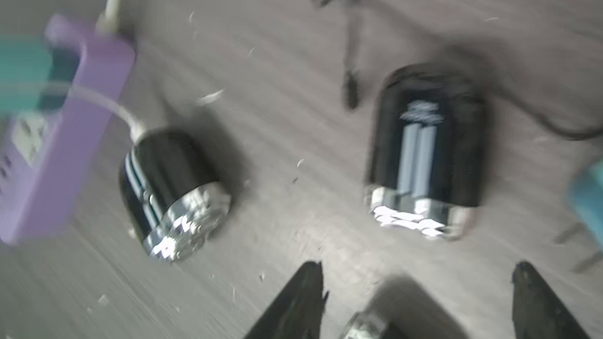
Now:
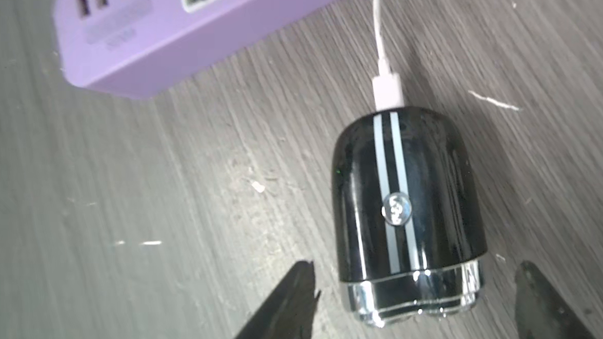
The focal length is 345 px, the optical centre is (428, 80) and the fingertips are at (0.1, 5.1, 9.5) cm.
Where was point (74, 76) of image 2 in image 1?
[5, 237]
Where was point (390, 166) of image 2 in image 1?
[136, 176]
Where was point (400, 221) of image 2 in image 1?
[148, 200]
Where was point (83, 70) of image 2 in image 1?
[7, 231]
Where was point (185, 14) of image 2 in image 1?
[30, 167]
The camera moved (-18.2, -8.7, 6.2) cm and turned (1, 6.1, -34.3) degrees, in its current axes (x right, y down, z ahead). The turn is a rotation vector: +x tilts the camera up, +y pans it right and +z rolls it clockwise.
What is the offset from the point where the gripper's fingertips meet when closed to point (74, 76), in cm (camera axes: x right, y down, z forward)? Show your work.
In image 1: (5, 237)
Lens distortion: small
With the camera's turn undone = (5, 237) rotated by (-1, -6.1, 34.3) degrees = (-123, -53)
Parallax in x = -123 - 74 = -197 px
Pixels from centre = -123 - 428 = -551 px
Depth = (focal length * move right - pixels from centre * move ahead) / parallax = (345 * (-18.2) - (-551) * 6.2) / (-197) = (-6279 - (-3416.2)) / (-197) = -2862.8 / (-197) = 14.5 cm
Right of the camera = (x - centre x) * depth / focal length = (74 - 428) * 14.5 / 345 = -14.9 cm
Down from the camera = (y - centre y) * depth / focal length = (76 - 80) * 14.5 / 345 = -0.2 cm
Offset = (right, down, depth) - fingertips = (-14.9, -0.2, 14.5) - (0.1, 5.1, 9.5) = (-15.0, -5.3, 5.0) cm
Would closing now pinch that exact spot? no
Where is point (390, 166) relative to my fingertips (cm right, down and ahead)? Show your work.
In image 1: (136, 176)
Lens distortion: small
With the camera's turn undone = (136, 176) rotated by (-1, -6.1, 34.3) degrees = (62, -20)
Parallax in x = 62 - 390 = -328 px
Pixels from centre = 62 - 428 = -366 px
Depth = (focal length * move right - pixels from centre * move ahead) / parallax = (345 * (-18.2) - (-366) * 6.2) / (-328) = (-6279 - (-2269.2)) / (-328) = -4009.8 / (-328) = 12.2 cm
Right of the camera ≈ -1.3 cm
Down from the camera ≈ 2.8 cm
Offset = (right, down, depth) - fingertips = (-1.3, 2.8, 12.2) - (0.1, 5.1, 9.5) = (-1.4, -2.3, 2.7) cm
Would closing now pinch that exact spot? no
